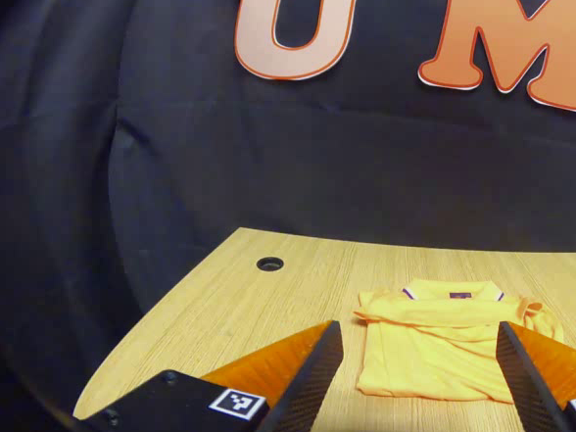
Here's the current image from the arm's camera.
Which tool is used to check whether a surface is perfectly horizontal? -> A spirit level
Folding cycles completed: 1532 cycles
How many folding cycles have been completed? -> A total of 1532 folding cycles have been completed.
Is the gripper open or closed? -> The gripper is open.
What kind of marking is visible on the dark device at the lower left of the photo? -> A black-and-white square marker
how far away is the counter at 235,295 from the camera in this shot
Give it in meters. Round it. -> 0.56 meters.
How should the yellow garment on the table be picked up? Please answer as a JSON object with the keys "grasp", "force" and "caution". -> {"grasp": "pinch a layer of fabric at an edge", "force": "gentle", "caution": "lift slowly to avoid disturbing the folds"}
